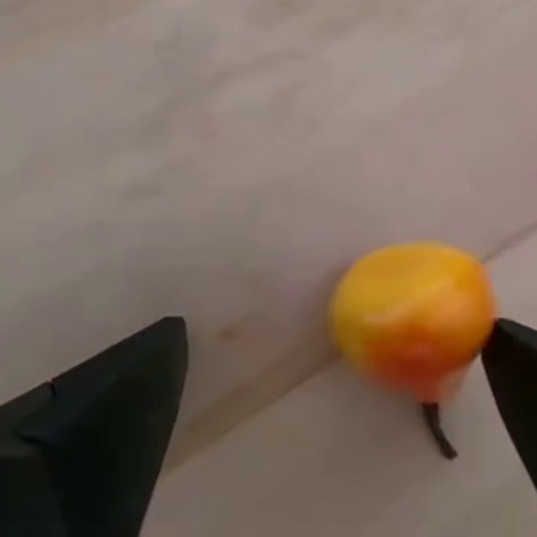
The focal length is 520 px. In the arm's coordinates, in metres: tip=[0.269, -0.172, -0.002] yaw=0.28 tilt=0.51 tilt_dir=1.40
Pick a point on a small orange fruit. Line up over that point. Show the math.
Small orange fruit: pixel (413, 318)
Spot straight below the gripper: (339, 346)
Offset right in the picture ≈ 0.011 m
Offset up in the picture ≈ 0.005 m
Picture right, in the arm's axes = (cos(yaw), sin(yaw)) = (cos(0.28), sin(0.28)) = (0.961, 0.276)
Picture up, in the arm's axes = (-sin(yaw), cos(yaw)) = (-0.276, 0.961)
Move = offset right × picture right + offset up × picture up = 0.011 × (0.961, 0.276) + 0.005 × (-0.276, 0.961) = (0.009, 0.008) m
Target = tip + move = (0.269, -0.172) + (0.009, 0.008) = (0.278, -0.164) m
Length of the move = √(0.009² + 0.008²) = 0.012 m
Lined up to begin with (within 0.02 m)? 0.012 < 0.02, so yes
